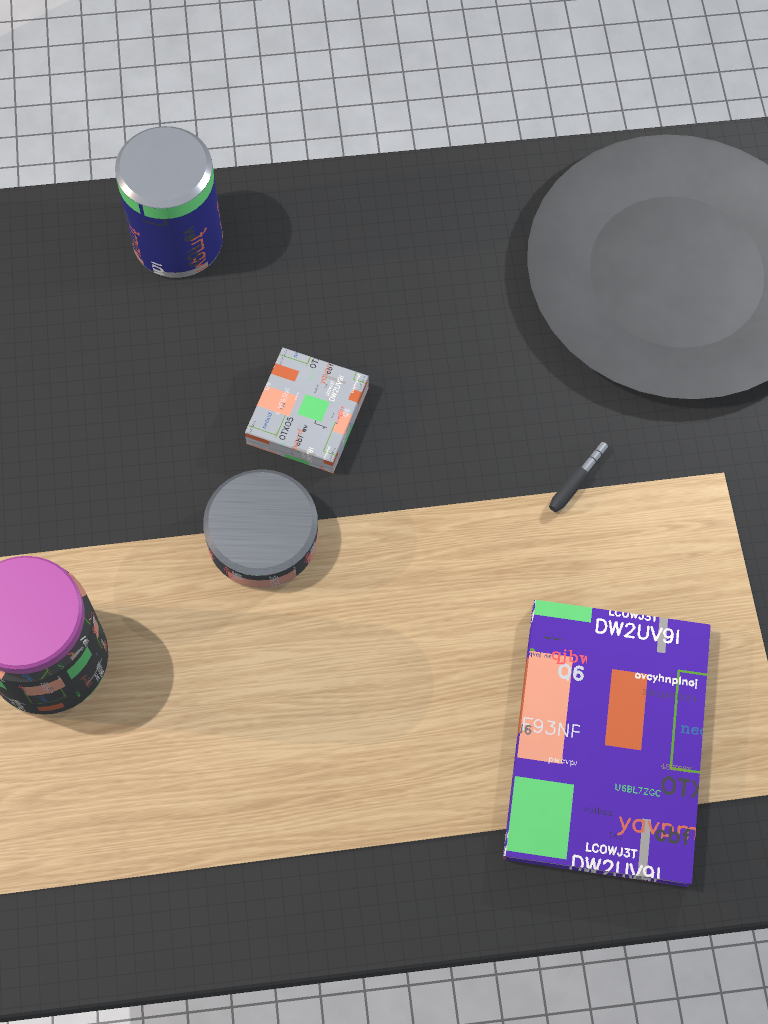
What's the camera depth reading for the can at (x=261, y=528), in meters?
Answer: Close to 1.20 m.
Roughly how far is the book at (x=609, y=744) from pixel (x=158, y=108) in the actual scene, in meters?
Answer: The distance is about 1.26 m.
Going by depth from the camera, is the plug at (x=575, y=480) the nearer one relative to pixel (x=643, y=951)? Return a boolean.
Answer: True
